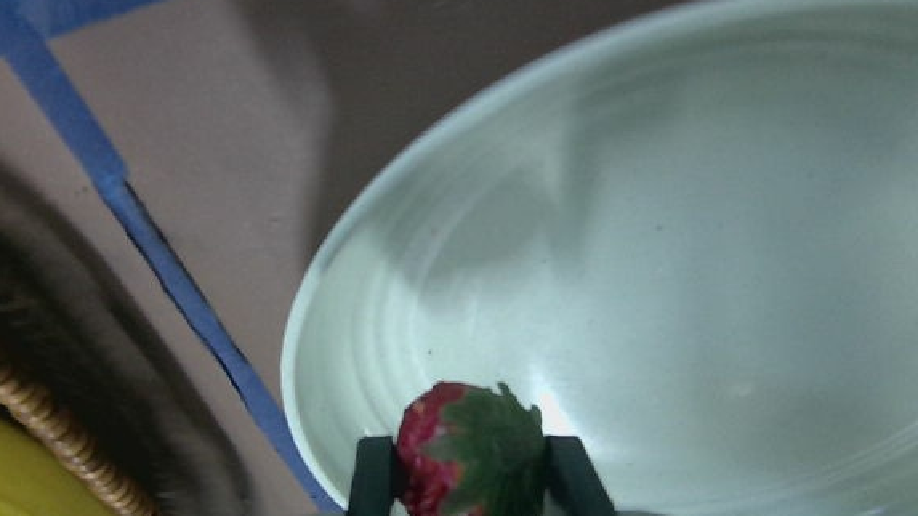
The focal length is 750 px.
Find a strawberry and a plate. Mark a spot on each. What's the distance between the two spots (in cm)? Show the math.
Strawberry: pixel (471, 444), depth ~ 13.6 cm
Plate: pixel (656, 236), depth ~ 15.9 cm
Offset in the image plane ~ 5.7 cm
Depth offset = 15.9 - 13.6 = 2.3 cm
Total distance = sqrt(offset in the image plane**2 + depth offset**2) = sqrt(5.7**2 + 2.3**2) = 6.1 cm
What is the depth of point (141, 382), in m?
0.211
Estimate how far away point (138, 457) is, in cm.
23.8
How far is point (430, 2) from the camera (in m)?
0.131
